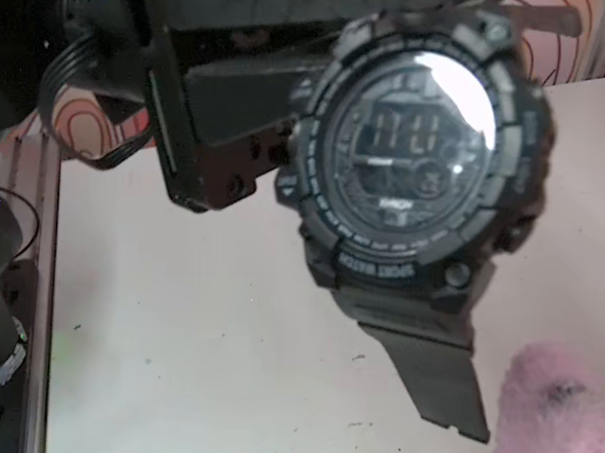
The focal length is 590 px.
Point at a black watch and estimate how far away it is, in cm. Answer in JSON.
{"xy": [423, 140], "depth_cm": 11.4}
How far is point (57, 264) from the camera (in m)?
0.537
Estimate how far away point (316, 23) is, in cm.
14.1
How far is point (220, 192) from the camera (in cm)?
18.7
